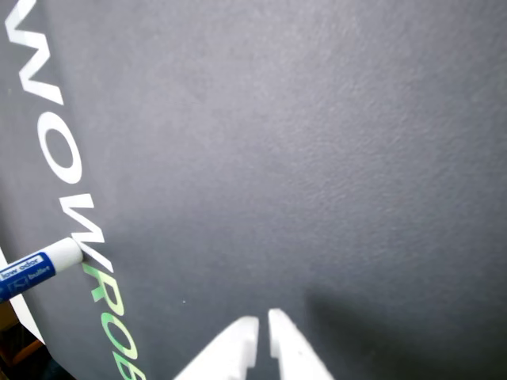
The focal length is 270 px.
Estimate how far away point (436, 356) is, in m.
0.076
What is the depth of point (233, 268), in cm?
10.7
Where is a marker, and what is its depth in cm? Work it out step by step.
Pixel: (27, 272)
Opposite edges: (29, 255), (43, 280)
Span in pixels = √((43 - 29)² + (280 - 255)²) = 29 px
Real span ≈ 1.6 cm
Depth = focal length · real span / span in pixels = 270 · 1.6 / 29 = 14.9 cm
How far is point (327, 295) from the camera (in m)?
0.088
